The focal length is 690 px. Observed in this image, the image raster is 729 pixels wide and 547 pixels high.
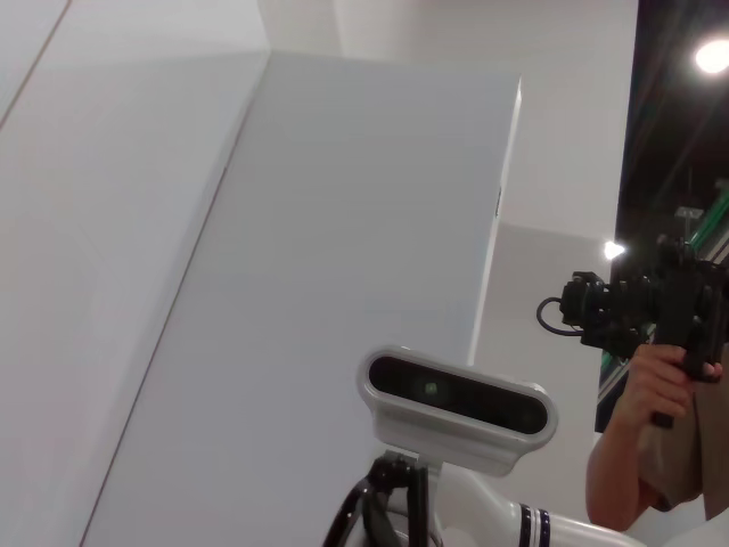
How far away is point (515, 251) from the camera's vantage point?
2127 millimetres

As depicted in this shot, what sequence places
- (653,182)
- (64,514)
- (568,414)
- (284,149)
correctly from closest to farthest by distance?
(64,514) → (284,149) → (568,414) → (653,182)

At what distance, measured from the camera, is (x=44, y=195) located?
61.9 cm

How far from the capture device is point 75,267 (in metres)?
0.68

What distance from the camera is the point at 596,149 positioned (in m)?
2.26

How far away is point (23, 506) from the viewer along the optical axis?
64.6 centimetres

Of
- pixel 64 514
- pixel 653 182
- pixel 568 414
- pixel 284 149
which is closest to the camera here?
pixel 64 514

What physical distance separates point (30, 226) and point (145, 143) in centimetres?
20.2

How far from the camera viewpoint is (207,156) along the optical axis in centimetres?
91.7

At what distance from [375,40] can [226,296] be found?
1.29 metres

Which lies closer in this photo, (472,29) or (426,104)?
(426,104)

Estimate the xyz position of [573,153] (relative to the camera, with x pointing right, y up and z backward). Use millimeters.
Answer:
(701, 400, -2261)

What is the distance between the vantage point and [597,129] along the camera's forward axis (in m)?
2.29

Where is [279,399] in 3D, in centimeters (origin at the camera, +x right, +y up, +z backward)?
(-9.0, -14.4, -81.1)

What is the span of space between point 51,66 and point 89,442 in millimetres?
380

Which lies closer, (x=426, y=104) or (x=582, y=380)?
(x=426, y=104)

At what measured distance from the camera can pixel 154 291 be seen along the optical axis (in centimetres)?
82.6

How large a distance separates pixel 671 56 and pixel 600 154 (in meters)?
2.16

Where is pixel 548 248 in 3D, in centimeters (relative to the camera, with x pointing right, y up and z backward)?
(58.3, 8.4, -212.0)

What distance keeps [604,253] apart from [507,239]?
0.938 feet

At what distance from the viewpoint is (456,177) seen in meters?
0.94

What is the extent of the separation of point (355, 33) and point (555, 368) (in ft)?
3.43

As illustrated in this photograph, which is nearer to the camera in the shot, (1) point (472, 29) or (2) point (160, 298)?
(2) point (160, 298)
